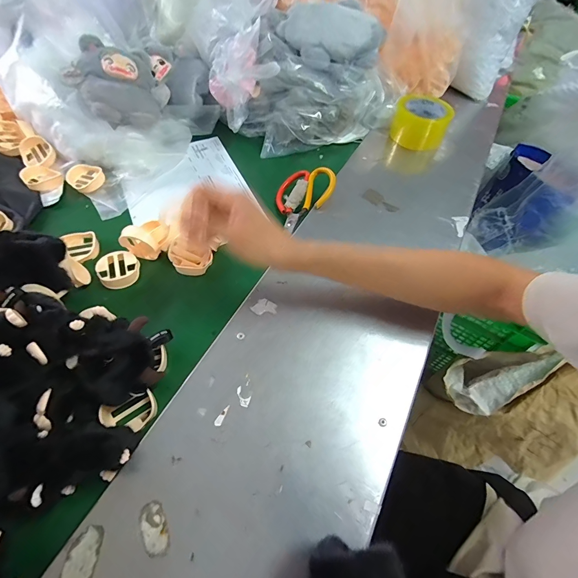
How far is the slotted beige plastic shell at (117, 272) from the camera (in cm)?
46.8
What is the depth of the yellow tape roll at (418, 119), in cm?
65.9
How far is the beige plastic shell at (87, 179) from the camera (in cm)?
57.9
